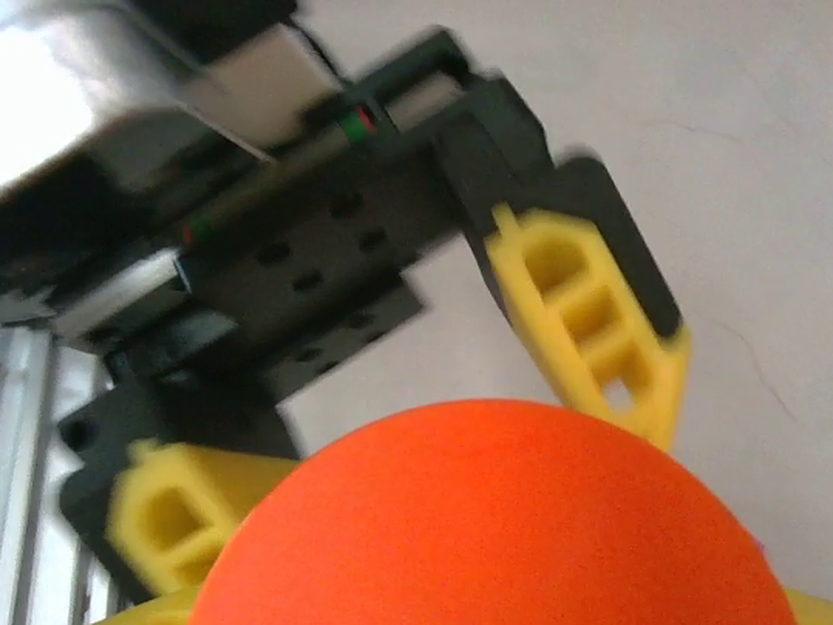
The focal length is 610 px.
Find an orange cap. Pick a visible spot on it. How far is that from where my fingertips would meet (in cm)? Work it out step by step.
Where the fingertips would meet: at (495, 588), depth ~ 9.4 cm
Orange cap: at (495, 571), depth ~ 5.4 cm
Forward = object depth - fingertip depth = 5.4 - 9.4 = -4.0 cm
Right of the fingertips ~ -0.1 cm
Down from the fingertips ~ -1.6 cm
Distance = sqrt(forward**2 + right**2 + down**2) = sqrt((-4.0)**2 + (-0.1)**2 + (-1.6)**2) = 4.3 cm
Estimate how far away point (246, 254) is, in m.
0.110
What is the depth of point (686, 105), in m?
0.560
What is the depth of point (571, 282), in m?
0.117
